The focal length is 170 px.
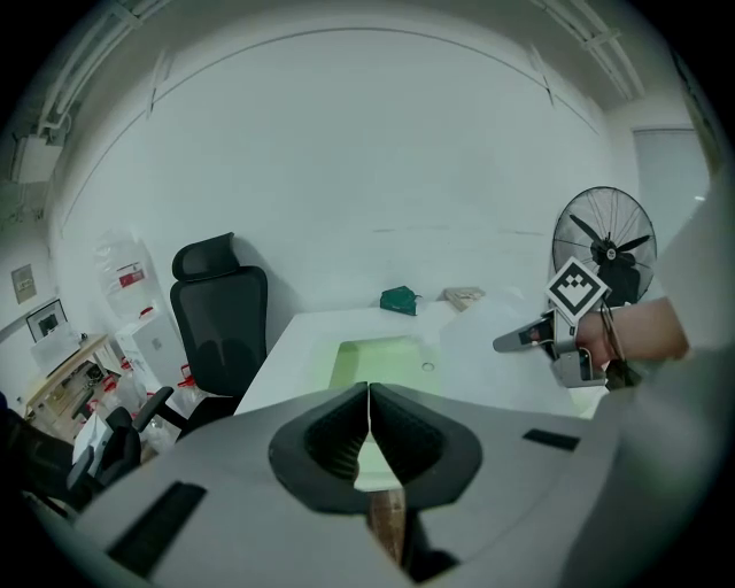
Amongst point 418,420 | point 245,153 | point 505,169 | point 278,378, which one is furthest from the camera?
point 505,169

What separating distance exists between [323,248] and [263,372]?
499mm

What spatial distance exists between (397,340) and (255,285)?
564 mm

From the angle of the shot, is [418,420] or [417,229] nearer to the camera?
[418,420]

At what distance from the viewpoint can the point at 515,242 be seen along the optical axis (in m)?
0.734

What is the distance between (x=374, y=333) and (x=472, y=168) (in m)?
0.830

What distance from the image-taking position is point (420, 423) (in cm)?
6.2

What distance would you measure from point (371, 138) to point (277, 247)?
1.928 feet

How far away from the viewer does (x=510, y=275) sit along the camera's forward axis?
78.9cm

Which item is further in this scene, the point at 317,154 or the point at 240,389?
the point at 240,389

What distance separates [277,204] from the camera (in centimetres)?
60.7

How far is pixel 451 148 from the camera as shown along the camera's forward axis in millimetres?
574

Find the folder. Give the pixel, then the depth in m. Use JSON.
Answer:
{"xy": [372, 358], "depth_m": 0.447}

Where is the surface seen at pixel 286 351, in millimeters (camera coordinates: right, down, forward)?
(-251, 179, 498)

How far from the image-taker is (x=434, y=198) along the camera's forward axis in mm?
645

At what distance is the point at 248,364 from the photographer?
63.8 cm

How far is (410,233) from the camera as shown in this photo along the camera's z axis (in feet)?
2.264

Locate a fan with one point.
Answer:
[604,245]

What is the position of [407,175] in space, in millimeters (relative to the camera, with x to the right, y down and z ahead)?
(160, -482, 608)
